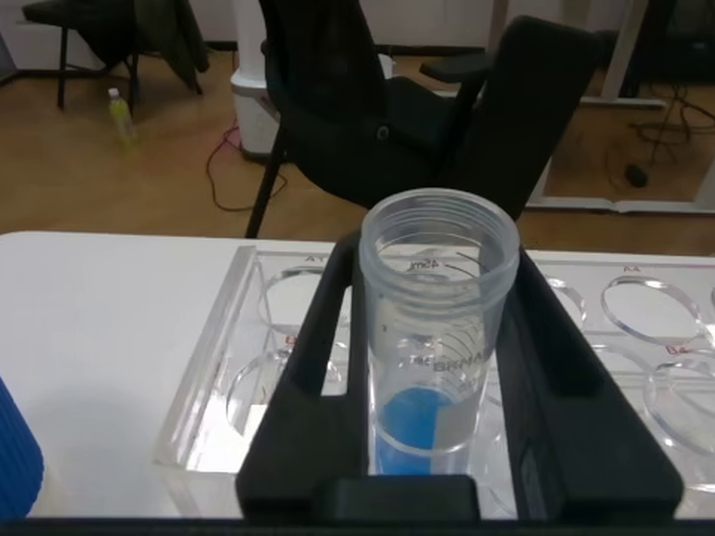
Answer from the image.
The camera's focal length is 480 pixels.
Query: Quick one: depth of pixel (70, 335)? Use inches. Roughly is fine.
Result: 9in.
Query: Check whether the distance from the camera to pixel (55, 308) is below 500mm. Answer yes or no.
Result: Yes.
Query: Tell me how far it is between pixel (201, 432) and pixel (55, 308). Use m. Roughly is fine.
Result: 0.17m.
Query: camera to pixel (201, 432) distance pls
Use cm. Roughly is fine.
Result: 12cm.
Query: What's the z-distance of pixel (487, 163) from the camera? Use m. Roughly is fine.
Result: 0.76m.
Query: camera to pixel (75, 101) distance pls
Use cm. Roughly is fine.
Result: 229cm.
